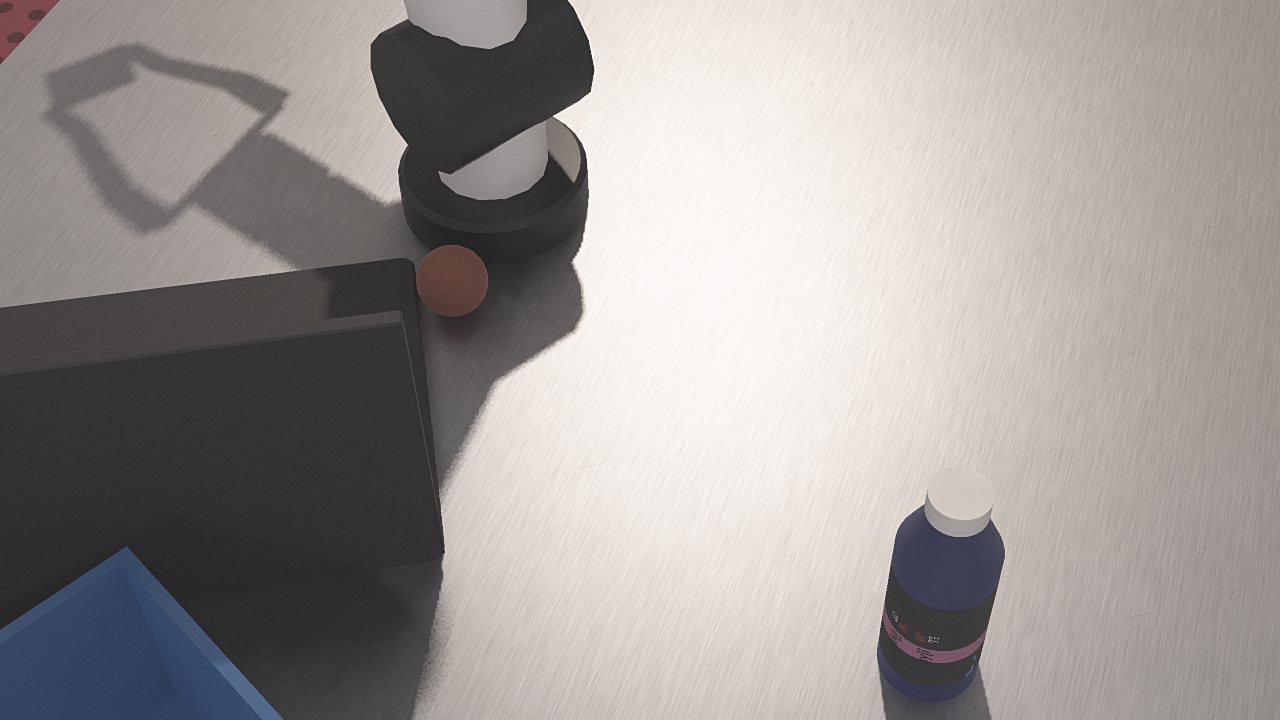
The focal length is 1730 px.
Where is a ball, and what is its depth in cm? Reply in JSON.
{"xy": [452, 280], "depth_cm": 101.4}
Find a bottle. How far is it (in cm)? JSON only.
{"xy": [941, 588], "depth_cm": 79.4}
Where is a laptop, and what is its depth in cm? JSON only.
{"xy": [218, 433], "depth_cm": 80.2}
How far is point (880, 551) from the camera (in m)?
0.93
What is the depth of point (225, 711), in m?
0.79
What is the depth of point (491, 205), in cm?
105.8
